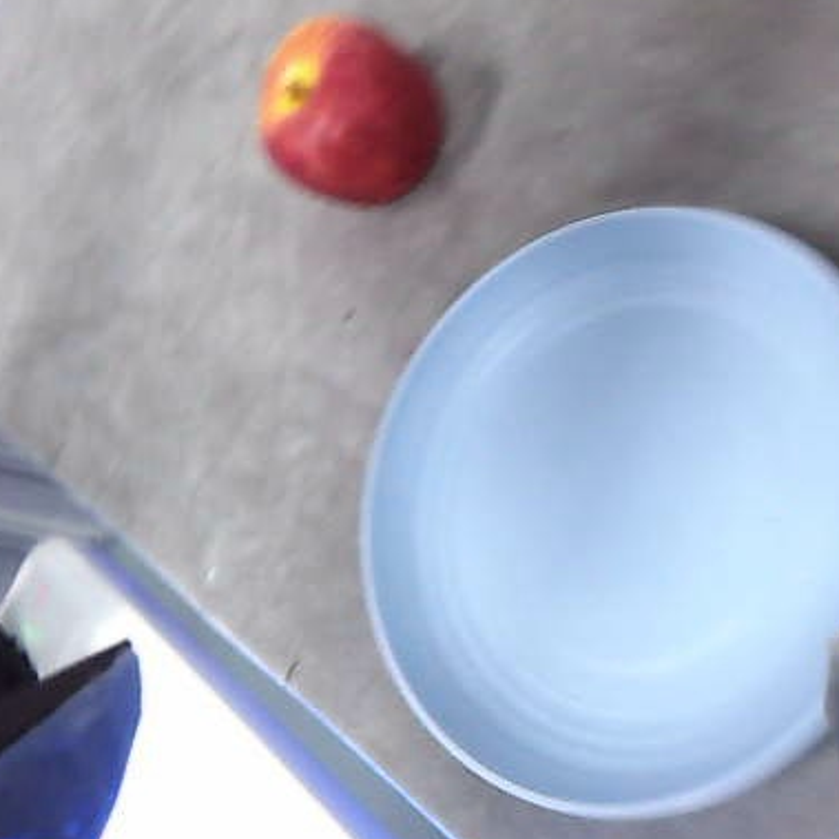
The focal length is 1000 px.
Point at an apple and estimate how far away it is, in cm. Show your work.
Location: (350, 102)
Edge pixels: (264, 81), (440, 140)
Span in the image = sqrt((440 - 264)**2 + (140 - 81)**2) = 186 px
Real span ~ 7.4 cm
Distance = focal length * real span / span in the image = 1000 * 7.4 / 186 = 39.8 cm
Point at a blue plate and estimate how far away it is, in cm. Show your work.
Location: (649, 472)
Edge pixels: (645, 209), (645, 815)
Span in the image = 815 - 209 = 606 px
Real span ~ 19.4 cm
Distance = focal length * real span / span in the image = 1000 * 19.4 / 606 = 32.0 cm
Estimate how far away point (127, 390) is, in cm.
52.5
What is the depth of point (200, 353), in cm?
49.7
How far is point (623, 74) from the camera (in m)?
0.39
